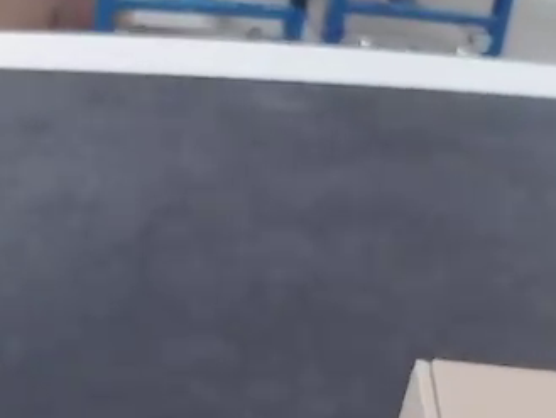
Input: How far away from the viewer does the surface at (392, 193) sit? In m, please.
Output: I'd estimate 0.775 meters.
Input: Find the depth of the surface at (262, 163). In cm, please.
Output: Approximately 79.1 centimeters.
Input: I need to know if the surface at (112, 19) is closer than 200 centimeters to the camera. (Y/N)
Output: N.
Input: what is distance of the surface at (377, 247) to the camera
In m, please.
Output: Roughly 0.690 meters.
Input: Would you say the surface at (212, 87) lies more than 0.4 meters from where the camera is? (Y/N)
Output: Y.
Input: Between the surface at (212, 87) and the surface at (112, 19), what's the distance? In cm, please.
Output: They're about 213.9 centimeters apart.
